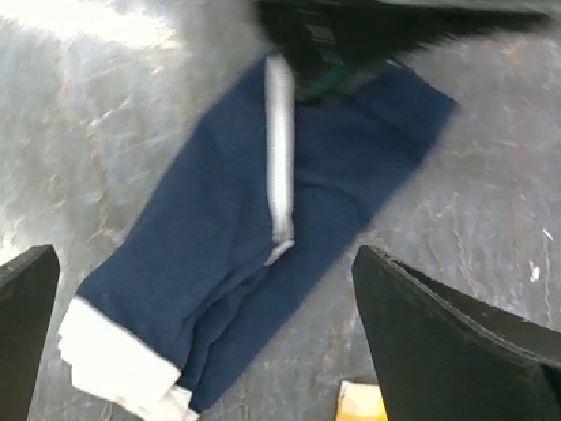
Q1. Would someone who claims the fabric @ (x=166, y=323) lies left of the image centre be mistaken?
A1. No.

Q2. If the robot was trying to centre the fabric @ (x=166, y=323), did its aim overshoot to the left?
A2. No.

